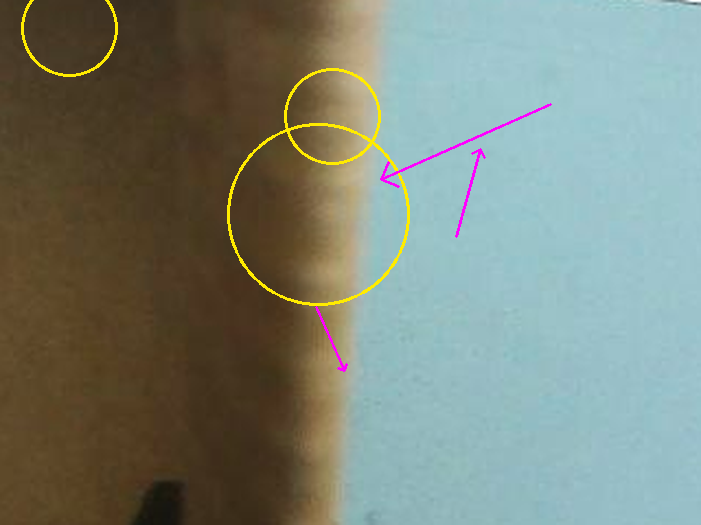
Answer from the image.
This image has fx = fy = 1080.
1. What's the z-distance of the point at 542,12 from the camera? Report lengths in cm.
~67 cm
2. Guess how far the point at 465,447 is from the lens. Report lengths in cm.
~51 cm
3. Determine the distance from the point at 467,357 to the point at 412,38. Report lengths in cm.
~21 cm
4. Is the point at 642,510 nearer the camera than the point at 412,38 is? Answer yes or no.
yes
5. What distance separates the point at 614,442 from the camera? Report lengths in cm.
~52 cm
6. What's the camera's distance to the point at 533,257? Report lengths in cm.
~58 cm
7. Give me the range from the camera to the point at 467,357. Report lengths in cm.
~54 cm
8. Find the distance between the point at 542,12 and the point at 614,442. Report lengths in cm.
~28 cm
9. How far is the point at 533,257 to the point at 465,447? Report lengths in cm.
~12 cm
